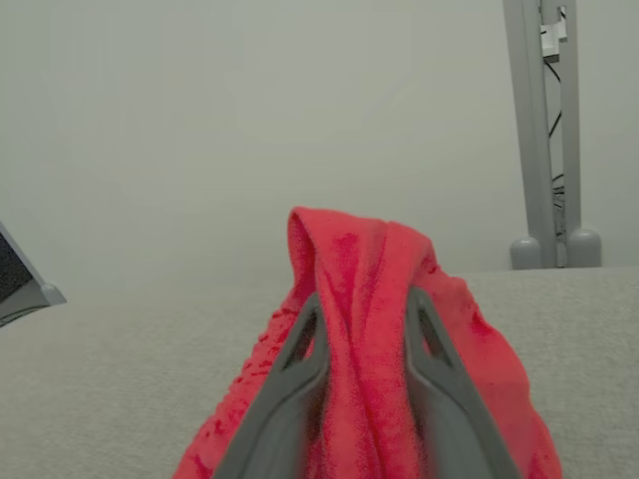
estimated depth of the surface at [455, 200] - 583 millimeters.
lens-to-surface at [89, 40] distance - 651 millimeters.
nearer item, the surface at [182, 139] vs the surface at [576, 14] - The surface at [576, 14].
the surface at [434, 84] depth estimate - 523 millimeters.
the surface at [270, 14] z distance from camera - 549 millimeters.
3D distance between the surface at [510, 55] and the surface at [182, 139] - 453 millimeters.
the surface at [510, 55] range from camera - 482 millimeters.
